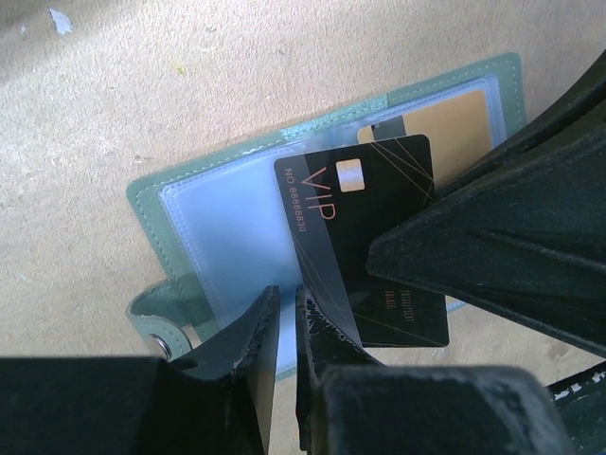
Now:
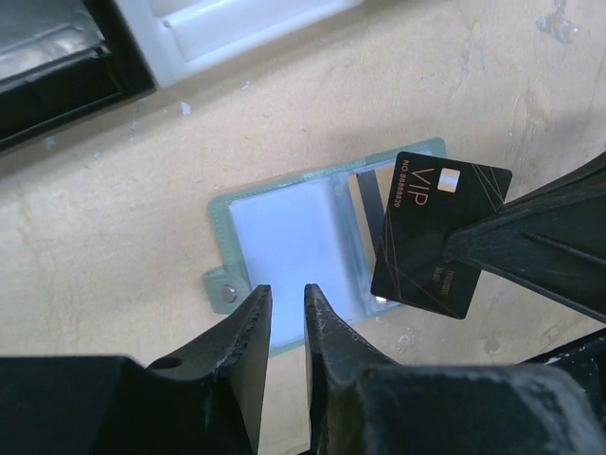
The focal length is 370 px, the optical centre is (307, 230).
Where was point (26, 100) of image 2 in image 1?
out of view
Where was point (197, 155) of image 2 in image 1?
[98, 109]
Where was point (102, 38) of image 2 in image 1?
out of view
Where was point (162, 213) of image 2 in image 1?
[56, 209]
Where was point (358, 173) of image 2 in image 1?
[374, 124]
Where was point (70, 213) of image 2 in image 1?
out of view
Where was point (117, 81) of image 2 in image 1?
out of view
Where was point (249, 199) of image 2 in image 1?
[197, 176]
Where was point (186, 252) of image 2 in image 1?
[106, 265]
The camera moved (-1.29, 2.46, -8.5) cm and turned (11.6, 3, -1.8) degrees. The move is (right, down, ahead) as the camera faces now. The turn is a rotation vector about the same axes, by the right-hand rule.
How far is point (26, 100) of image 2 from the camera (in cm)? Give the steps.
In image 1: out of view, so can't triangulate
Estimated depth ≈ 15.1 cm
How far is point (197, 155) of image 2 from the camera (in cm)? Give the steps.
In image 1: (98, 109)
Lens distortion: small
Without the rotation = (98, 109) rotated by (-11.6, -3, 1.8) degrees = (85, 179)
Parallax in x = 85 - 197 = -112 px
Pixels from centre = 85 - 307 = -222 px
Depth = (focal length × move right - pixels from centre × move ahead) / parallax = (370 × (-1.29) - (-222) × (-8.5)) / (-112) = (-477.3 - 1887) / (-112) = -2364.3 / (-112) = 21.1 cm
